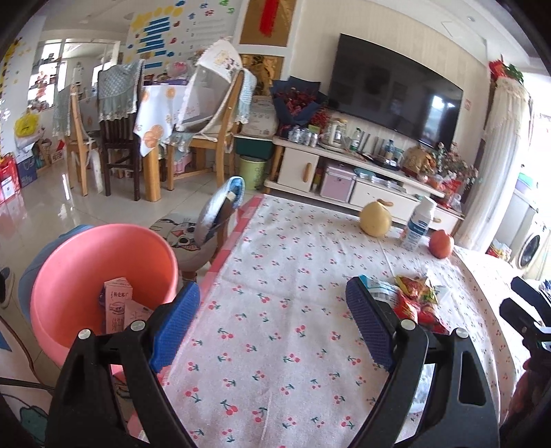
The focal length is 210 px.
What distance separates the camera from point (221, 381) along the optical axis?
166 millimetres

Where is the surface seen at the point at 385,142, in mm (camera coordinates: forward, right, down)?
(1525, 976, -710)

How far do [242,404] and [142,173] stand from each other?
5.159 feet

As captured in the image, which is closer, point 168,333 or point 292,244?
point 168,333

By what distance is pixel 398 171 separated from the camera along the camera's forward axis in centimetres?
144.5

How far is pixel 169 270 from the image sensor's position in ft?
0.80

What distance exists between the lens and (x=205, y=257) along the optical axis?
0.60m

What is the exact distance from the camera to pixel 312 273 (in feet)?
1.09

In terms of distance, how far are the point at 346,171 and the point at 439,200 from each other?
36.22 inches

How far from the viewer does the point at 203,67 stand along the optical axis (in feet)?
2.87

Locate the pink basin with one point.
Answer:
(85, 269)

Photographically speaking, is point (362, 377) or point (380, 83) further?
point (380, 83)

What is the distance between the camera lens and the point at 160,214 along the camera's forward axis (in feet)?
3.94

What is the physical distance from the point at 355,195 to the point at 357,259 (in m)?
1.22

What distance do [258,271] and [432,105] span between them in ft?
6.50

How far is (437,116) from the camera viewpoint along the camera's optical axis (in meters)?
1.23

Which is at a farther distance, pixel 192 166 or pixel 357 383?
pixel 192 166

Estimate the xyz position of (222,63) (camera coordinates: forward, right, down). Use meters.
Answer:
(0.968, -0.296, -0.968)
